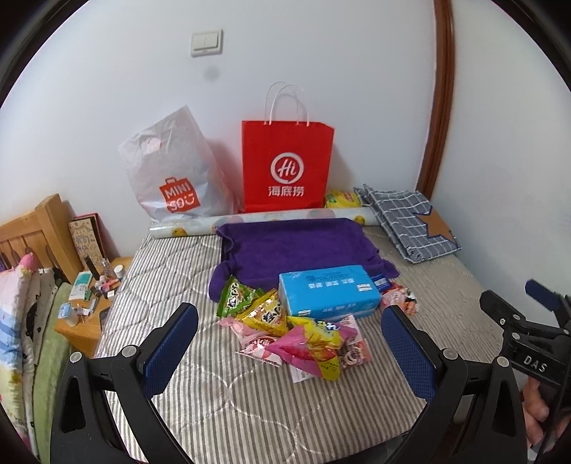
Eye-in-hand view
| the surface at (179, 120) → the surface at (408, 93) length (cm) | 71.4 |
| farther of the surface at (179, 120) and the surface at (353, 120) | surface at (353, 120) |
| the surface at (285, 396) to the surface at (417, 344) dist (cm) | 24.4 |
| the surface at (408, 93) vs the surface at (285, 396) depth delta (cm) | 30.7 |
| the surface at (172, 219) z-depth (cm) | 51.4 |
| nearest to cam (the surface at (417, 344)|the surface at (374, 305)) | surface at (417, 344) |
